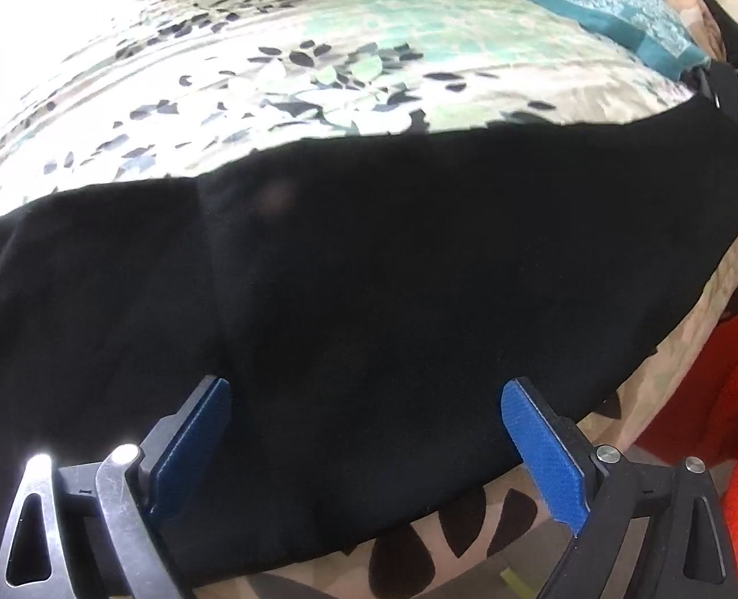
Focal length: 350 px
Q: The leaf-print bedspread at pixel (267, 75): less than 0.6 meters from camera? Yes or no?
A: Yes.
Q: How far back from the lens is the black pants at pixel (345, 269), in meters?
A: Roughly 0.152 meters.
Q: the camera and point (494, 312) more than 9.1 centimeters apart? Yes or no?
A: Yes.
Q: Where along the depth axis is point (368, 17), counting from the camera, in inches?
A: Roughly 13.4 inches.
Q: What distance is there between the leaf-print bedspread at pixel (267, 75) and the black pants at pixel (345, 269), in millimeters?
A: Roughly 223 millimeters.
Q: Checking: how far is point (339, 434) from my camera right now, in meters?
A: Roughly 0.122 meters.
